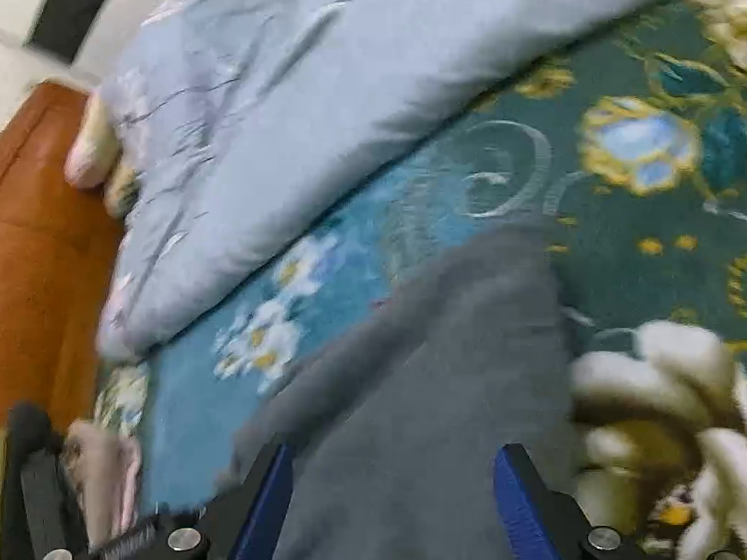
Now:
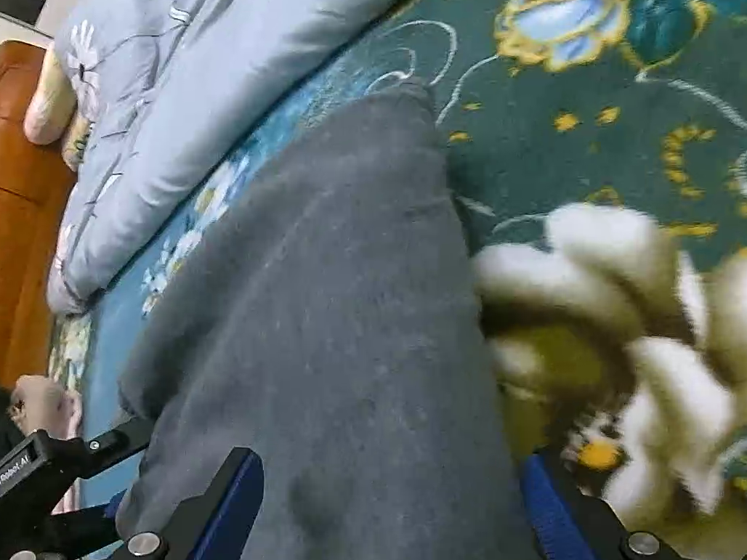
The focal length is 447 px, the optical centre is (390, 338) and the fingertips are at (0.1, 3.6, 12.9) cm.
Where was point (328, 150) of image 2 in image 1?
[465, 276]
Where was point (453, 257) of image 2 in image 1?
[561, 360]
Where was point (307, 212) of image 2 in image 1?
[444, 324]
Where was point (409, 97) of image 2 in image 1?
[531, 228]
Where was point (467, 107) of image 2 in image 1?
[562, 221]
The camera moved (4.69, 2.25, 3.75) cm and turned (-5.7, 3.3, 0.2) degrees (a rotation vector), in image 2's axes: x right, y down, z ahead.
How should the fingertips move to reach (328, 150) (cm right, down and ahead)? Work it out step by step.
In image 1: (465, 276)
Lens distortion: small
With the camera's turn undone = (465, 276) rotated by (5.7, -3.3, -0.2) degrees = (440, 230)
Disparity in x = 440 - 328 = 112 px
Pixels from centre = 440 - 390 = 50 px
Depth = (focal length * move right - pixels from centre * move ahead) / disparity = (447 * 4.69 - 50 * 3.75) / 112 = (2096.43 - 187.5) / 112 = 1908.93 / 112 = 17.0 cm
Right of the camera ~ -2.5 cm
Down from the camera ~ -7.7 cm
Offset = (right, down, depth) - fingertips = (-2.5, -7.7, 17.0) - (0.1, 3.6, 12.9) = (-2.6, -11.3, 4.1) cm
Between the fingers? no
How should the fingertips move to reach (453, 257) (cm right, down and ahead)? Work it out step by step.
In image 1: (561, 360)
Lens distortion: too large to triangulate
Depth ~ 14.3 cm
Right of the camera = (x - centre x) * depth / focal length = (453 - 390) * 14.3 / 447 = 2.0 cm
Down from the camera = (y - centre y) * depth / focal length = (257 - 338) * 14.3 / 447 = -2.6 cm
Offset = (right, down, depth) - fingertips = (2.0, -2.6, 14.3) - (0.1, 3.6, 12.9) = (1.9, -6.2, 1.4) cm
Between the fingers? no
